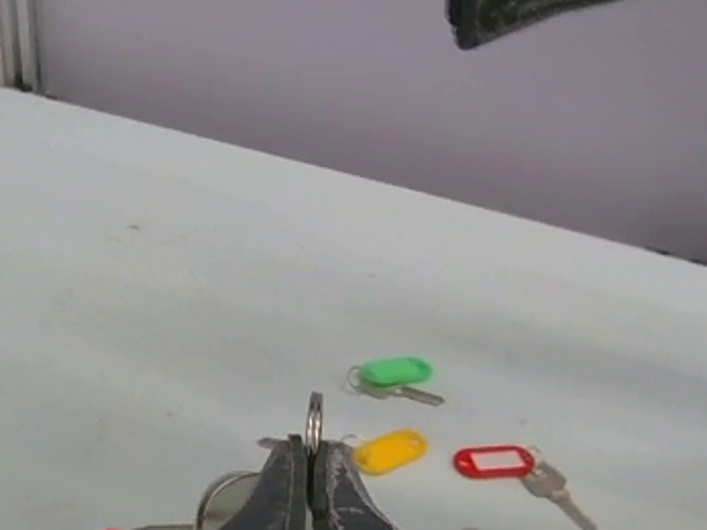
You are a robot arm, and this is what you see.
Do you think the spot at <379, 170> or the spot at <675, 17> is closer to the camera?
spot at <675, 17>
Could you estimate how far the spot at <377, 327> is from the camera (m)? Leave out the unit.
0.546
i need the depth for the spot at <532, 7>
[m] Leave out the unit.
0.146
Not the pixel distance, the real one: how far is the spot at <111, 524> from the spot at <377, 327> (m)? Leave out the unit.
0.235
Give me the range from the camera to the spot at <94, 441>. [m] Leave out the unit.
0.416
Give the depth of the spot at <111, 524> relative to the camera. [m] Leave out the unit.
0.372
